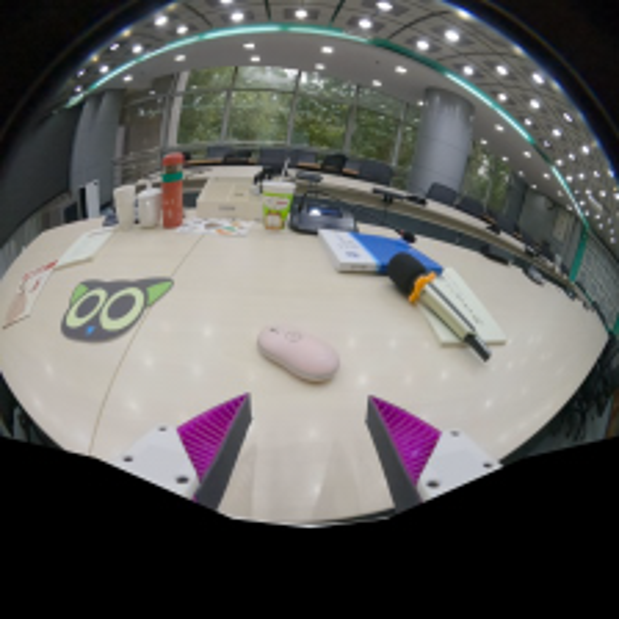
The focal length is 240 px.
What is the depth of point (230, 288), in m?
0.395
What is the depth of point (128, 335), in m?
0.267
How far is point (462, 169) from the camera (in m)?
2.995
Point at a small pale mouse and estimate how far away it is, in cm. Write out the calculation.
Position in the image: (305, 355)
Edges: (260, 334), (334, 371)
Size in pixels = √((334 - 260)² + (371 - 334)²) = 83 px
Actual size ≈ 9.9 cm
Distance from the camera = focal length · actual size / size in pixels = 240 · 9.9 / 83 = 28.6 cm
